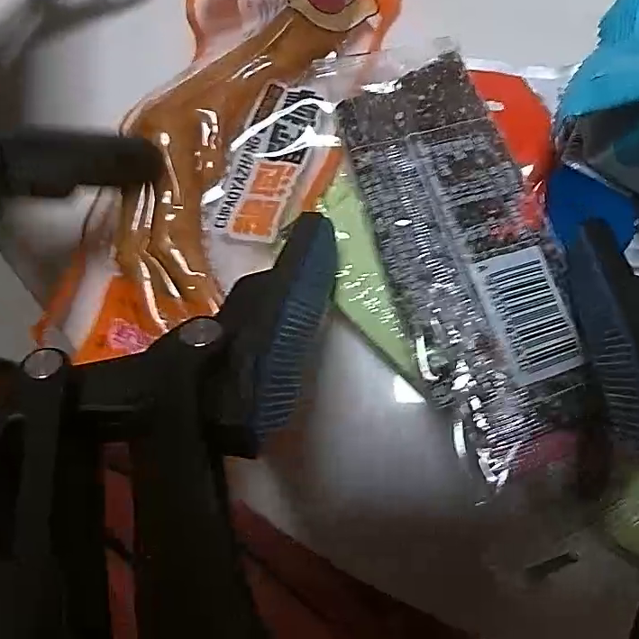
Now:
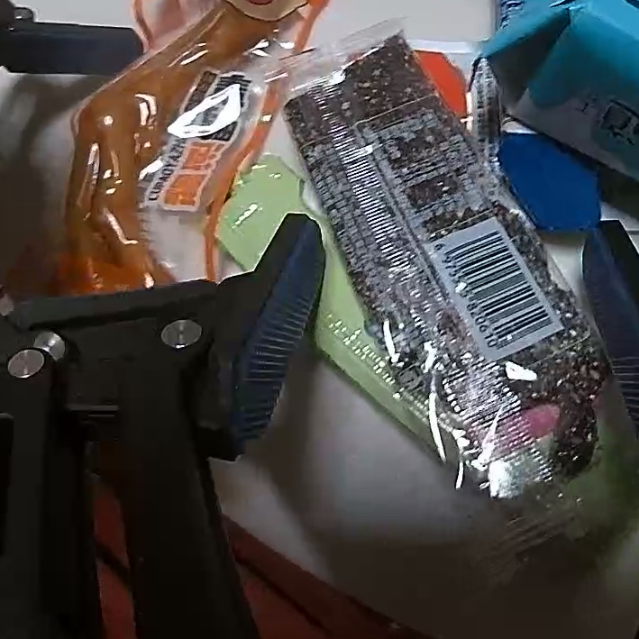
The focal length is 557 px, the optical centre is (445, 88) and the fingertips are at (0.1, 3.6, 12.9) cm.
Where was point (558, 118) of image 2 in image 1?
[638, 175]
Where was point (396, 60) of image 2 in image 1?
[450, 77]
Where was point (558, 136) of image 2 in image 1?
[633, 187]
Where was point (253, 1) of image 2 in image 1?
[322, 10]
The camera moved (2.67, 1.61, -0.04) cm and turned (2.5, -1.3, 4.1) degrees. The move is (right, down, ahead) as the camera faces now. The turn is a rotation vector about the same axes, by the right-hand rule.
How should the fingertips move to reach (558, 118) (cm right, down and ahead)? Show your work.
Same point in image 1: (638, 175)
Lens distortion: too large to triangulate
Depth by eye ~ 12.3 cm
Right of the camera = (x - centre x) * depth / focal length = (558 - 445) * 12.3 / 557 = 2.5 cm
Down from the camera = (y - centre y) * depth / focal length = (118 - 88) * 12.3 / 557 = 0.7 cm
Offset = (right, down, depth) - fingertips = (2.5, 0.7, 12.3) - (0.1, 3.6, 12.9) = (2.4, -2.9, -0.6) cm
Between the fingers? no
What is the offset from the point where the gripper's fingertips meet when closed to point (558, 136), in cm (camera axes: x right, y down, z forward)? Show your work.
Same point in image 1: (633, 187)
Lens distortion: too large to triangulate
Depth by eye ~ 12.7 cm
Right of the camera = (x - centre x) * depth / focal length = (558 - 445) * 12.7 / 557 = 2.6 cm
Down from the camera = (y - centre y) * depth / focal length = (136 - 88) * 12.7 / 557 = 1.1 cm
Offset = (right, down, depth) - fingertips = (2.6, 1.1, 12.7) - (0.1, 3.6, 12.9) = (2.5, -2.5, -0.2) cm
Between the fingers? no
